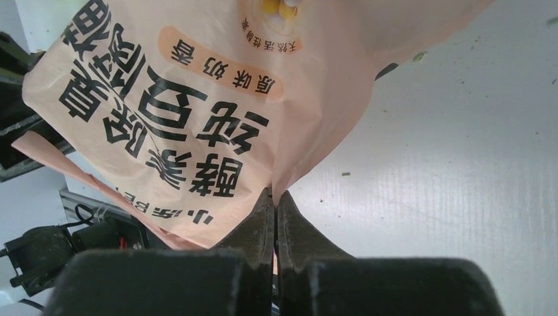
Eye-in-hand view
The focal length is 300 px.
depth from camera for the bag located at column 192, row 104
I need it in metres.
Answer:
0.133 m
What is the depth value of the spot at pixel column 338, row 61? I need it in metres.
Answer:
0.131 m
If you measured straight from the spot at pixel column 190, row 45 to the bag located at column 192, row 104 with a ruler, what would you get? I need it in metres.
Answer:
0.025 m
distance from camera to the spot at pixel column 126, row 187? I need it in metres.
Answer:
0.156 m
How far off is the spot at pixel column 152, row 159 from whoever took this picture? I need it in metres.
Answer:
0.146 m
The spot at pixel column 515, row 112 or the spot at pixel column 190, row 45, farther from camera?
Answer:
the spot at pixel column 515, row 112
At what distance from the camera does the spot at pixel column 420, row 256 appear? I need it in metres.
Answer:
0.207 m
